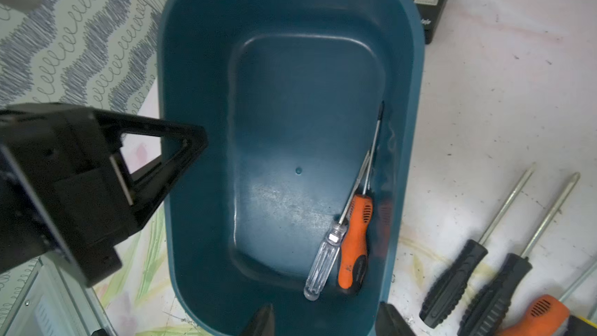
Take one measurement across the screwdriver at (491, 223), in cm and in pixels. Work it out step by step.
Actual size ≈ 14.6 cm
Endpoints: (425, 323), (532, 163)
Size in pixels = √((532 − 425)² + (323 − 163)²) = 192 px
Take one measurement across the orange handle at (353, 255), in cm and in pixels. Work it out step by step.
Actual size ≈ 7.4 cm
Endpoints: (350, 288), (360, 195)
Size in pixels = √((360 − 350)² + (288 − 195)²) = 94 px
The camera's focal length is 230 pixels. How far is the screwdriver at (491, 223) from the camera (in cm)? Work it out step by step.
Depth = focal length × actual size / size in pixels = 230 × 14.6 / 192 = 17.5 cm
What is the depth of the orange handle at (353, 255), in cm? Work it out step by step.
Depth = focal length × actual size / size in pixels = 230 × 7.4 / 94 = 18.1 cm
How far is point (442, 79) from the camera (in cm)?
21.7
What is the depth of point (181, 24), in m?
0.161
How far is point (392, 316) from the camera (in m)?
0.083
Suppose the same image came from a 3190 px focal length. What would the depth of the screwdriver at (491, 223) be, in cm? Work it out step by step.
Depth = focal length × actual size / size in pixels = 3190 × 14.6 / 192 = 242.6 cm
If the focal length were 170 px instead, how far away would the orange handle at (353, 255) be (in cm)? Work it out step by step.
Depth = focal length × actual size / size in pixels = 170 × 7.4 / 94 = 13.4 cm
